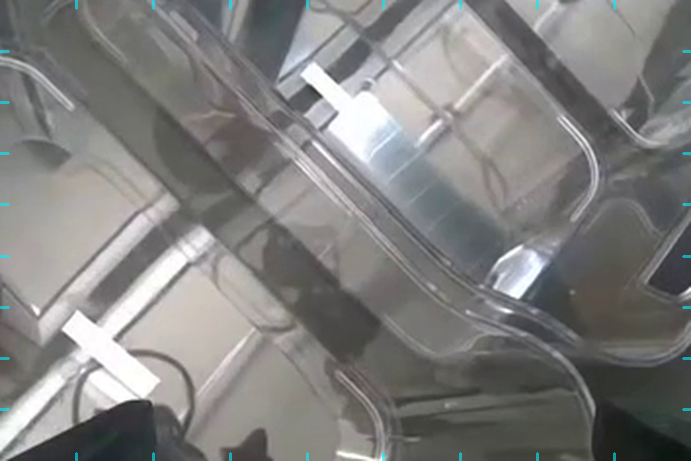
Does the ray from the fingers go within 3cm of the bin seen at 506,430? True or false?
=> False.
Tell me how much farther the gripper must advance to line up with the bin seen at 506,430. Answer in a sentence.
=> Looking down the gripper's axis, the fingertips are behind the bin seen at 506,430 by 7.5cm.
